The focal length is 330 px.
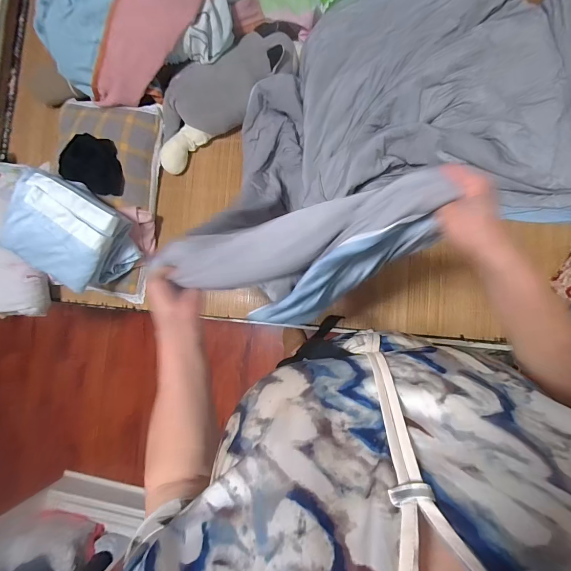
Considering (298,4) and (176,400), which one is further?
(298,4)

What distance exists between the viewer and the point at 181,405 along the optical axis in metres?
0.416

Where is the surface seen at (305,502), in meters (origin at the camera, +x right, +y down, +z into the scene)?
(0.013, 0.138, 0.209)

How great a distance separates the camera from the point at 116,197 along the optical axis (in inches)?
37.20

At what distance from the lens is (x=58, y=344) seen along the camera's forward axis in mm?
1457

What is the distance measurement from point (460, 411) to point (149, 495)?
33.0 cm

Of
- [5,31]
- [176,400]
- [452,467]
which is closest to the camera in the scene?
[452,467]

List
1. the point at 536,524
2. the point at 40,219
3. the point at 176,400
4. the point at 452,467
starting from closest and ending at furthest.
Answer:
the point at 536,524 → the point at 452,467 → the point at 176,400 → the point at 40,219

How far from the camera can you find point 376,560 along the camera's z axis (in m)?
0.171

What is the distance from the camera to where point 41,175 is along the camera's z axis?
2.660ft

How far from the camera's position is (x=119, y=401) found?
155.0 centimetres

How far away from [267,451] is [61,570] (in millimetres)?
1404

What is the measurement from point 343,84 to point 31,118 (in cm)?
100.6

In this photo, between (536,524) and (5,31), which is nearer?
(536,524)

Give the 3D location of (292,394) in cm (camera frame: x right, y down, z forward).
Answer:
(0.6, 9.8, 29.6)

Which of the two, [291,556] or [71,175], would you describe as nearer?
[291,556]

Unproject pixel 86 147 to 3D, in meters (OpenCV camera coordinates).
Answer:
(-0.529, -0.366, 0.873)

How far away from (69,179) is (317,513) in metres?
1.009

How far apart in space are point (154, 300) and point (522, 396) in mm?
441

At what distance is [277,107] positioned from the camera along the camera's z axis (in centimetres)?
88.9

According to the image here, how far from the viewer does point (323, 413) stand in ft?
0.885

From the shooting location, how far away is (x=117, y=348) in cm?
150.9

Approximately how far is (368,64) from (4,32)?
1145 mm
